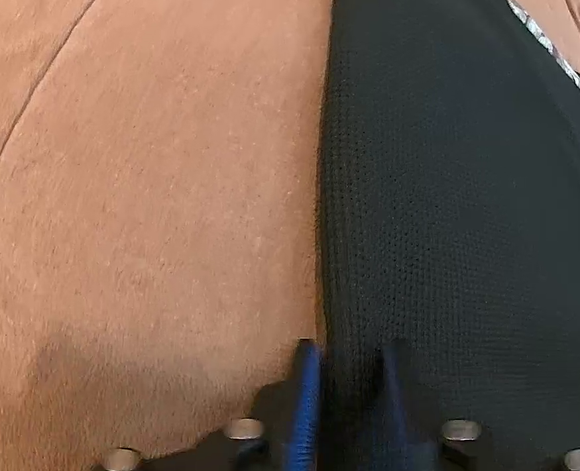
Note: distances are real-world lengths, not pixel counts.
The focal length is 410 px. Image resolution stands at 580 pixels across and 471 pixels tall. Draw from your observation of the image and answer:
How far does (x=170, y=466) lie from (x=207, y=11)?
14.7 cm

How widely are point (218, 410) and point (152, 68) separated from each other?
11.0 centimetres

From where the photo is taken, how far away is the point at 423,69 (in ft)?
0.555

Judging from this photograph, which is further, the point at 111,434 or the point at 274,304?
the point at 274,304

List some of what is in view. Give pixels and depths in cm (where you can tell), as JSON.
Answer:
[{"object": "patterned grey-pink band", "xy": [534, 31]}, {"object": "brown plush bed blanket", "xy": [79, 150], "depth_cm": 10.7}]

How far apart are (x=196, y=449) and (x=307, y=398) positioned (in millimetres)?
31

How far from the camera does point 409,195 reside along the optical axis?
153 mm

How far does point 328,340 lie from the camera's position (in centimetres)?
12.9

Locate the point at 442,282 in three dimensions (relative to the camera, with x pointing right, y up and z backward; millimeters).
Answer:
(61, -19, -155)

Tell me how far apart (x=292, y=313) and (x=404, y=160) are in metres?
0.075

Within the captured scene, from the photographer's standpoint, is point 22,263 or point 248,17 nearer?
point 22,263

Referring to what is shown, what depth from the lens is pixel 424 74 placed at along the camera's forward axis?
16.9 cm

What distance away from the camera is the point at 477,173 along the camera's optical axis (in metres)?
0.175

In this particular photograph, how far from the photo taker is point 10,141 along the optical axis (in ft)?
0.315

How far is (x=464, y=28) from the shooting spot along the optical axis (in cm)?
19.0

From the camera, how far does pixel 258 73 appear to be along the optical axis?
0.143 m

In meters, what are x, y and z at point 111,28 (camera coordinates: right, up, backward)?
(-0.063, 0.070, -0.117)

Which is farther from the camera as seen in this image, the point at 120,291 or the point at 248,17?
the point at 248,17
